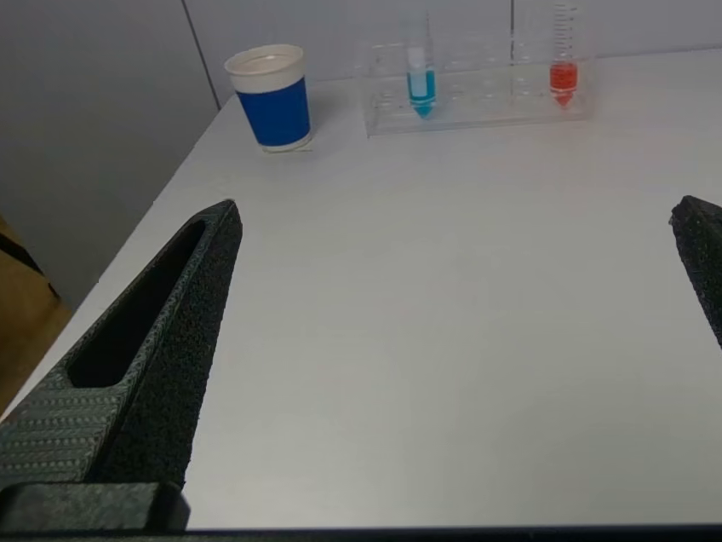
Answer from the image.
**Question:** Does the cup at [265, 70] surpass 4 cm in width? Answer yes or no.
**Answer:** yes

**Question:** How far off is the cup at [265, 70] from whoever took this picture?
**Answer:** 56.4 cm

